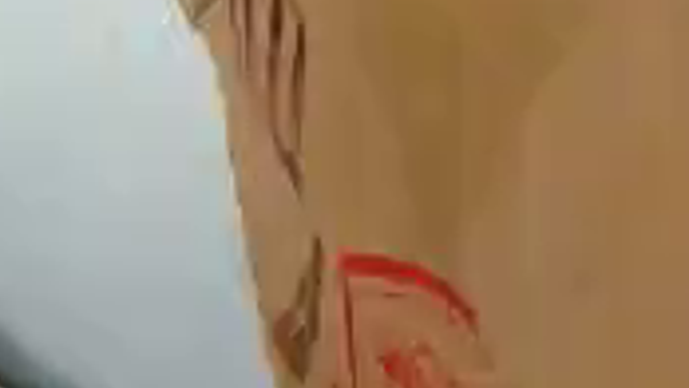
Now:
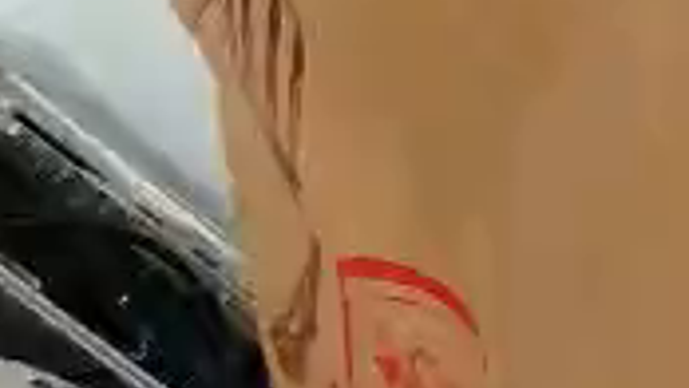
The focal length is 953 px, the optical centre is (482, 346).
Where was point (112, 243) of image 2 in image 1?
out of view
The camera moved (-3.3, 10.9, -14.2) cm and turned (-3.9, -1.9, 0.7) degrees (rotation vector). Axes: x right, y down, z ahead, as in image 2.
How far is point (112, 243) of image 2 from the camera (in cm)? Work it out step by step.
In image 1: out of view, so can't triangulate
Estimated depth ≈ 66.7 cm
